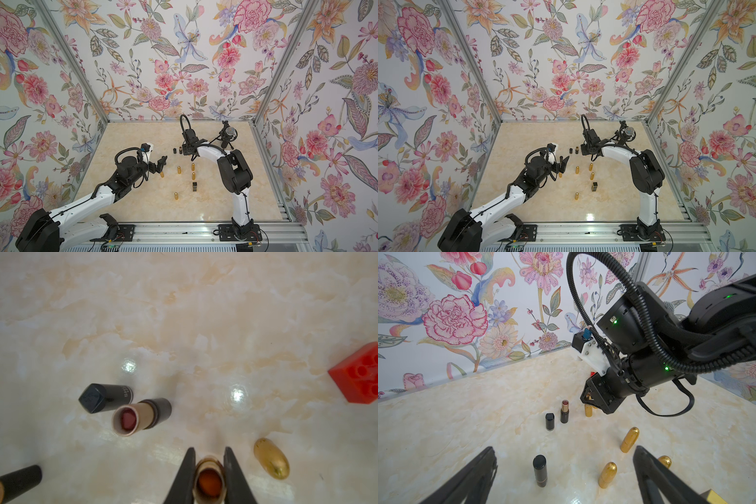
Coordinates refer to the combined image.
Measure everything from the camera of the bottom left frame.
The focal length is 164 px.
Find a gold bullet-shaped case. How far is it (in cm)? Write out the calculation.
Location: (271, 458)
Edge pixels: (257, 439), (286, 478)
Apparent size = √((286 − 257)² + (478 − 439)²) = 49 px
Physical size ≈ 3.6 cm
Depth = focal length × physical size / apparent size = 164 × 3.6 / 49 = 12.0 cm
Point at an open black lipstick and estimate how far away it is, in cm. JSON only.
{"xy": [142, 416], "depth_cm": 9.9}
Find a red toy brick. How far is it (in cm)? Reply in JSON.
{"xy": [364, 372], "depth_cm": 13.1}
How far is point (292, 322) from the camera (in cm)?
16.1
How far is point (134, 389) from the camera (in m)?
0.158
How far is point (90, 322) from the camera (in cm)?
17.1
